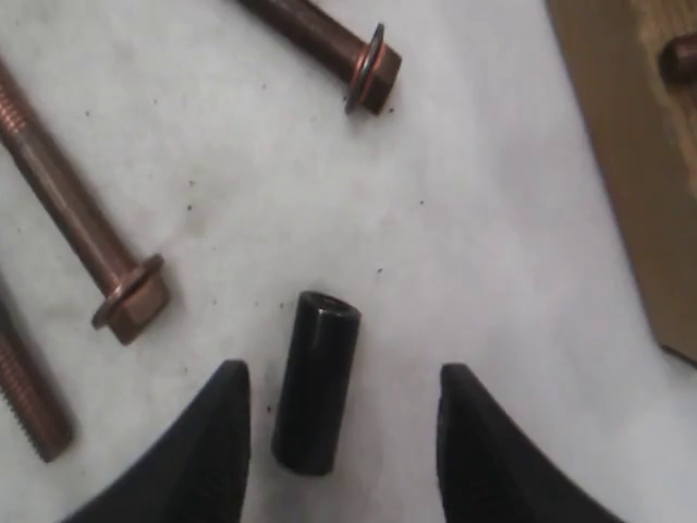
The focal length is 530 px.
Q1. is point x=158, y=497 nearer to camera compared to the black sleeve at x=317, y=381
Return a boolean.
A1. true

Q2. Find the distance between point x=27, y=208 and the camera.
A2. roughly 13.4 cm

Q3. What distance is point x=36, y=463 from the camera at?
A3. roughly 14.0 cm

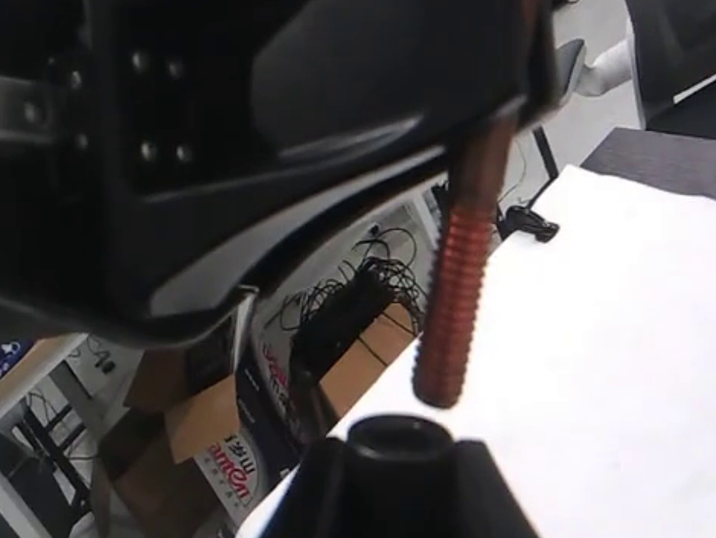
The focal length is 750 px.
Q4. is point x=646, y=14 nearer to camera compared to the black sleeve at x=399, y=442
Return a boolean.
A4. false

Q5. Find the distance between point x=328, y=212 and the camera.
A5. roughly 10.5 cm

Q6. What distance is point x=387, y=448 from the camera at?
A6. roughly 10.1 cm

